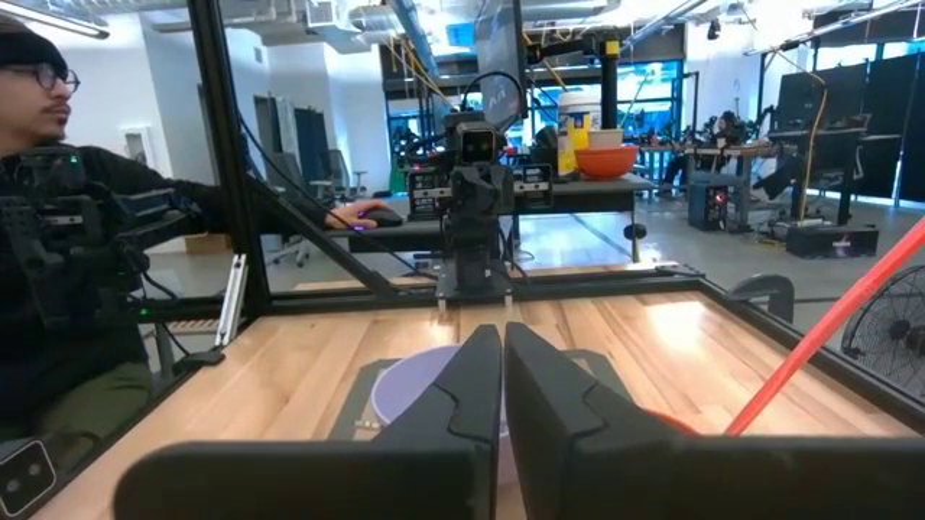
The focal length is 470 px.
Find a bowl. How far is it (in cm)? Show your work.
Pixel: (604, 165)
Opposite edges: (579, 165), (635, 161)
Size in pixels = √((635 − 579)² + (165 − 161)²) = 56 px
Physical size ≈ 12.7 cm
Distance from the camera = focal length × physical size / size in pixels = 470 × 12.7 / 56 = 106.6 cm
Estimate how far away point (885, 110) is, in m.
4.10
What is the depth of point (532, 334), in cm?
9.8
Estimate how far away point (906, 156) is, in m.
4.16
